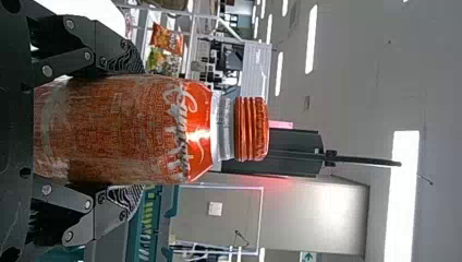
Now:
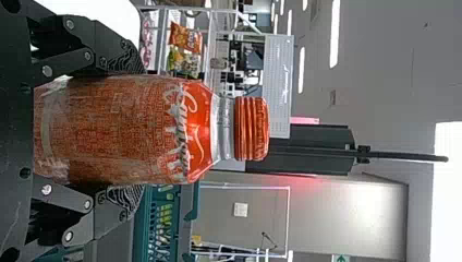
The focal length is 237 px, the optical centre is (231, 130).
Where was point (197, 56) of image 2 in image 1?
[178, 57]
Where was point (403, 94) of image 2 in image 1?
[369, 103]
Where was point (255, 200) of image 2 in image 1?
[229, 199]
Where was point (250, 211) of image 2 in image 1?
[224, 210]
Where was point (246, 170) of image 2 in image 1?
[222, 170]
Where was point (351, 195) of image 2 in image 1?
[319, 196]
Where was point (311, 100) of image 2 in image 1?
[286, 105]
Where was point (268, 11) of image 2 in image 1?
[249, 13]
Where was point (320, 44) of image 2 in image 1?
[297, 50]
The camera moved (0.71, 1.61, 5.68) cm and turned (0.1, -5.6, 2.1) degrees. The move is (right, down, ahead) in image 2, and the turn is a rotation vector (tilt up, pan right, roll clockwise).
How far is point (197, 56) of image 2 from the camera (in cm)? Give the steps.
Same point in image 1: (178, 57)
Lens distortion: small
With the camera's turn undone = (178, 57) rotated by (-0.1, 5.6, -2.1) degrees = (199, 60)
Disparity in y = 60 − 56 = 4 px, too small to triangulate
Depth ≈ 159.9 cm
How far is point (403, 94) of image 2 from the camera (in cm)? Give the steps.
Same point in image 1: (369, 103)
Lens distortion: small
With the camera's turn undone = (369, 103) rotated by (-0.1, 5.6, -2.1) degrees = (401, 96)
Disparity in x = 401 − 403 = -2 px, too small to triangulate
Depth ≈ 238.3 cm
